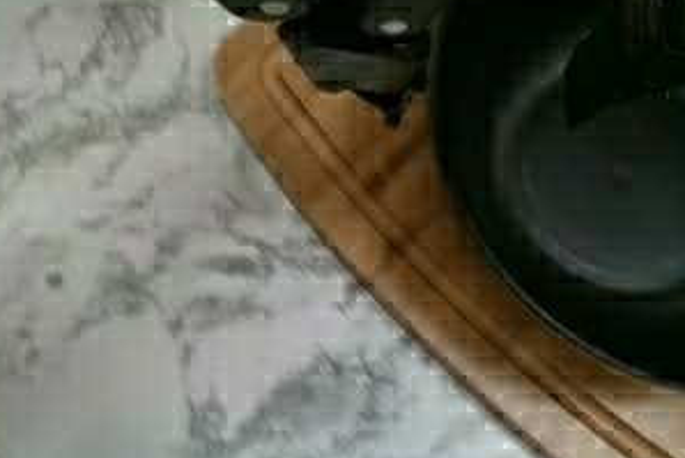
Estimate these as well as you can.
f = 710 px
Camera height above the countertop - 27.4 centimetres.
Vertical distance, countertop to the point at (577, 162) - 1.8 centimetres.
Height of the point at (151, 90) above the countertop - 0.0 centimetres.
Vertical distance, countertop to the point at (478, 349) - 1.7 centimetres.
